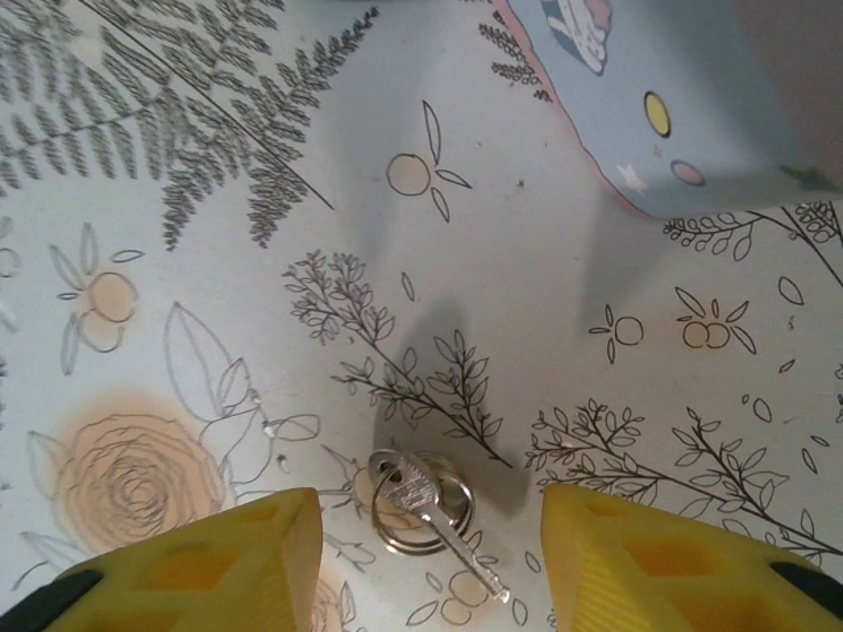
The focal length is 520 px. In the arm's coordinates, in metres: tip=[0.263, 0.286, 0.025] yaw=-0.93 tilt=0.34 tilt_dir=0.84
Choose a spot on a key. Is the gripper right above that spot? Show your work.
Key: pixel (419, 498)
Spot straight below the gripper: (435, 479)
Offset right in the image ≈ -0.003 m
Offset up in the image ≈ -0.004 m
Image right, in the arm's axes = (cos(yaw), sin(yaw)) = (cos(-0.93), sin(-0.93)) = (0.598, -0.802)
Image up, in the arm's axes = (-sin(yaw), cos(yaw)) = (0.802, 0.598)
Move = offset right × image right + offset up × image up = -0.003 × (0.598, -0.802) + (-0.004) × (0.802, 0.598) = (-0.005, 0.000) m
Target = tip + move = (0.263, 0.286) + (-0.005, 0.000) = (0.258, 0.286) m
Distance to move = √((-0.005)² + 0.000²) = 0.005 m
Lined up (within 0.02 m)? 0.005 < 0.02, so yes
